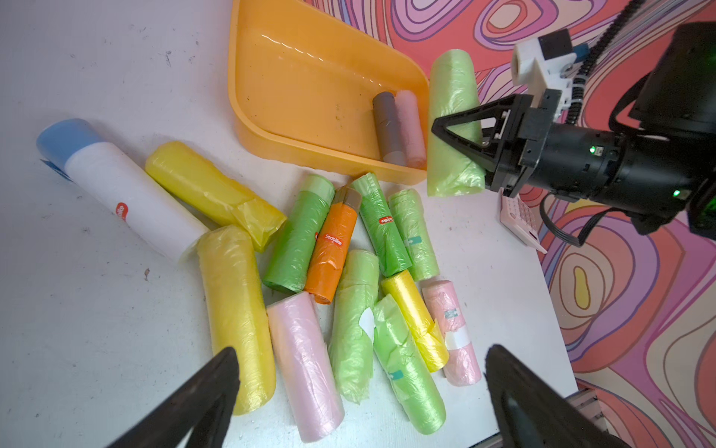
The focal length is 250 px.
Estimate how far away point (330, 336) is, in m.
0.315
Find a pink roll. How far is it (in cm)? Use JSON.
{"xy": [297, 336], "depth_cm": 25.5}
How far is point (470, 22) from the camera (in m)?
0.566
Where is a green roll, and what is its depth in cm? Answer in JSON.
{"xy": [356, 293], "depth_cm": 30.3}
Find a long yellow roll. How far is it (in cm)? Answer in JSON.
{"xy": [227, 258], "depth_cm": 24.4}
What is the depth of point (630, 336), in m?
0.527
